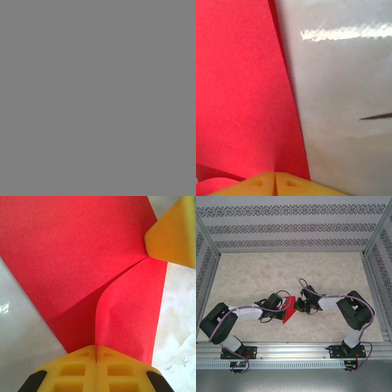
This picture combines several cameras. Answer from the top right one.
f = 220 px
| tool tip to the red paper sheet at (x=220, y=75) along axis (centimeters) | 2.1 |
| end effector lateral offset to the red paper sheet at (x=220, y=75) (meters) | left: 0.025 |
